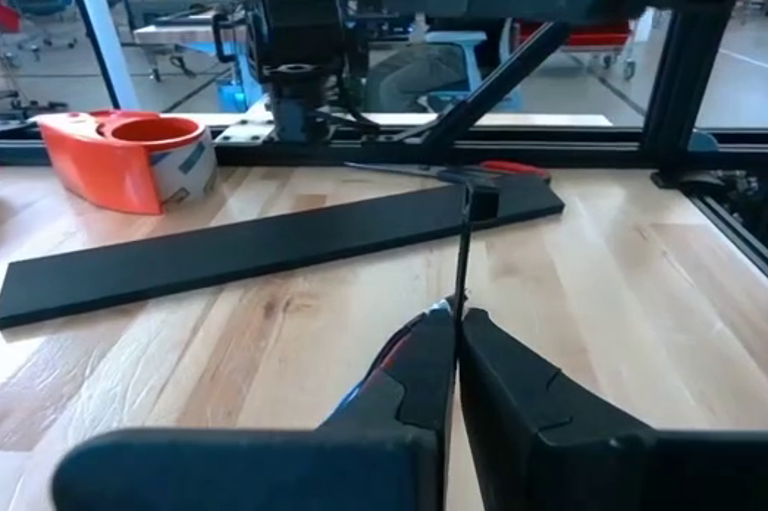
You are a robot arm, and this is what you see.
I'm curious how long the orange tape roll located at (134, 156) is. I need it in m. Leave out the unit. 0.15
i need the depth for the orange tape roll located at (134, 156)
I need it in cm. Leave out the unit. 38
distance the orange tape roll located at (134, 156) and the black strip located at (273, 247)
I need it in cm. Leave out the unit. 15
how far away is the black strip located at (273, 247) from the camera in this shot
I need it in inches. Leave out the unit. 13
